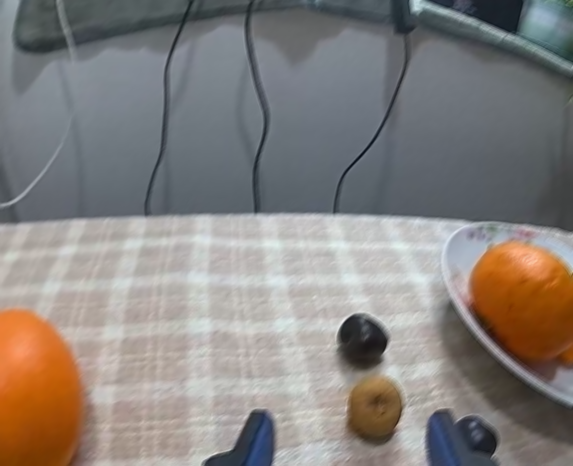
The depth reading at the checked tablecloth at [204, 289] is 9.1 inches.
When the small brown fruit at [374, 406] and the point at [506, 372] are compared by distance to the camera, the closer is the small brown fruit at [374, 406].
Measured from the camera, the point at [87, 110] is 15.9 inches away.
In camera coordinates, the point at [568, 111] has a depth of 19.1 inches.
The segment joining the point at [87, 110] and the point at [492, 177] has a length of 21.8 inches.
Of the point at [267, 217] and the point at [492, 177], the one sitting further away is the point at [492, 177].
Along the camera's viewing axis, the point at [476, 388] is 7.5 inches out.
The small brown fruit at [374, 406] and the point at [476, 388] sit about 3.0 inches from each other.
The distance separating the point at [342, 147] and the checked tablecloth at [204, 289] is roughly 12.6 inches.
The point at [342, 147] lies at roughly 19.4 inches from the camera.
